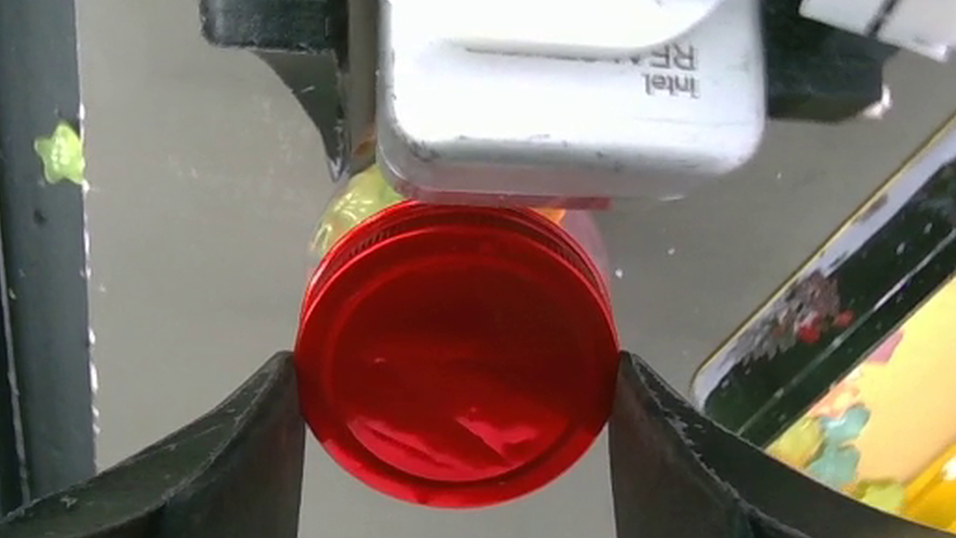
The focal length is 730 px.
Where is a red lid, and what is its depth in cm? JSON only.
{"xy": [456, 382], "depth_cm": 13.7}
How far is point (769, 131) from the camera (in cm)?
25.3
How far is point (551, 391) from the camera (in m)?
0.139
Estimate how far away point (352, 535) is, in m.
0.320
